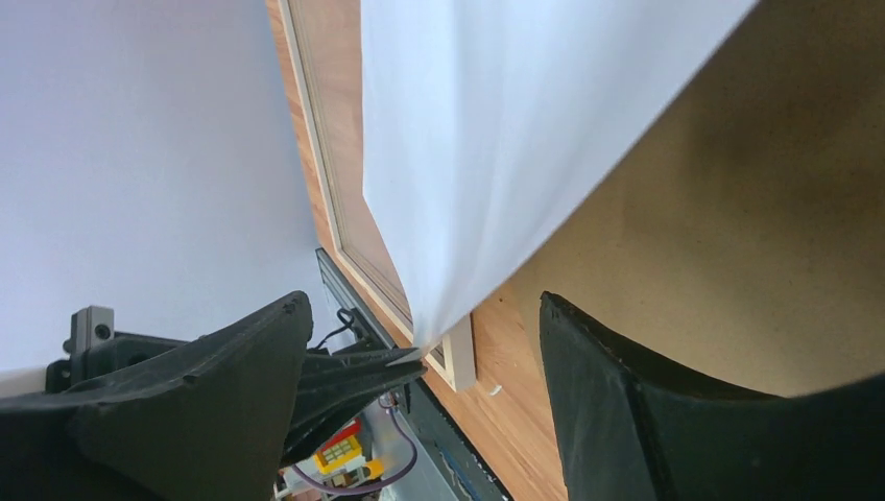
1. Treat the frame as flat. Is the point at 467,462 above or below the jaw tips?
below
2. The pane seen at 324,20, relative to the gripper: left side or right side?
left
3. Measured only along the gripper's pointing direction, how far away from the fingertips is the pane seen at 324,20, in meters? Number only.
0.384
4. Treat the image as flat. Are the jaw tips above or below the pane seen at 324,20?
below
